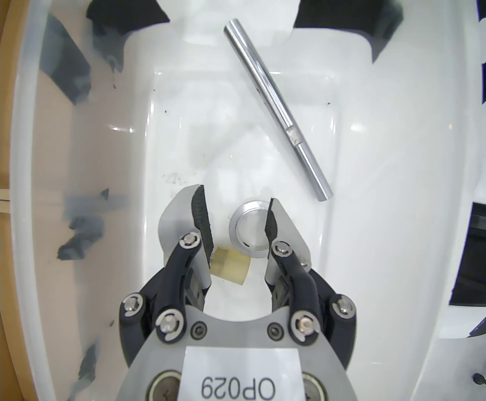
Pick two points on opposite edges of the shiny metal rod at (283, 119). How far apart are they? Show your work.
Actual size: about 16.3 cm
Opposite edges: (229, 21), (328, 199)
Size in pixels = sqrt((328 - 229)^2 + (199 - 21)^2) = 204 px
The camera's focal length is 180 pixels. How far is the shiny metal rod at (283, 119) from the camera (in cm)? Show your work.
Distance from the camera = focal length * actual size / size in pixels = 180 * 16.3 / 204 = 14.4 cm
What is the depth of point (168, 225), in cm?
10.3
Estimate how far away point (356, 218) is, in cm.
16.1
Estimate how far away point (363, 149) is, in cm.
15.7
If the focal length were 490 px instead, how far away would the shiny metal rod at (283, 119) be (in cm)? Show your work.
Distance from the camera = focal length * actual size / size in pixels = 490 * 16.3 / 204 = 39.2 cm
